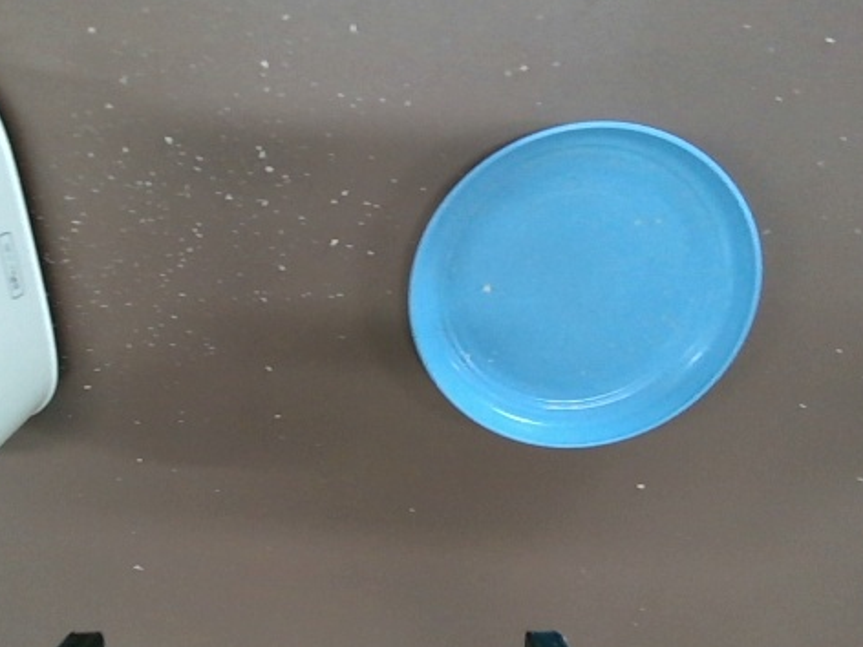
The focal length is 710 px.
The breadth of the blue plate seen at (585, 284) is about 196 mm.
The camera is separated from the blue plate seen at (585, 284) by 422 mm.
